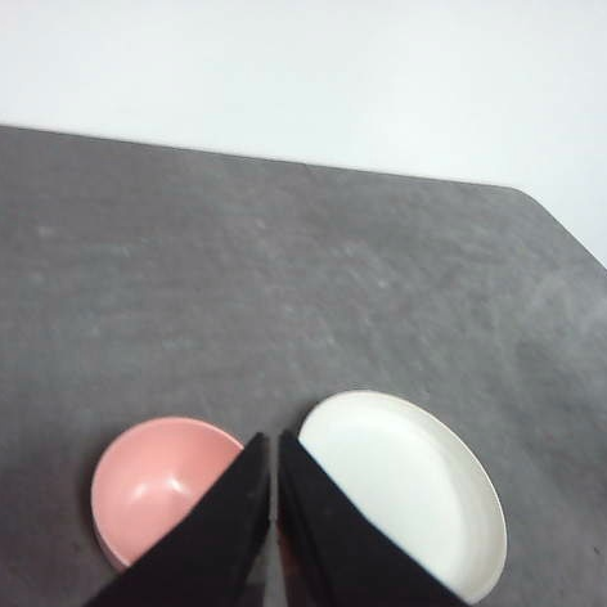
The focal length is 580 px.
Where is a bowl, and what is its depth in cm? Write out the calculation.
Position in the image: (163, 486)
Endpoints: (95, 532), (205, 422)
Size in the image = sqrt((205 - 95)^2 + (532 - 422)^2) = 156 px
Real size ≈ 11.1 cm
Distance from the camera = focal length * real size / size in the image = 580 * 11.1 / 156 = 41.3 cm
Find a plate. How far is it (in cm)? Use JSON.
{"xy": [407, 482], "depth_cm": 53.9}
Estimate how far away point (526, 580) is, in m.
0.518
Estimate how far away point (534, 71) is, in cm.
96.2
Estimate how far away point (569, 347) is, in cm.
83.0
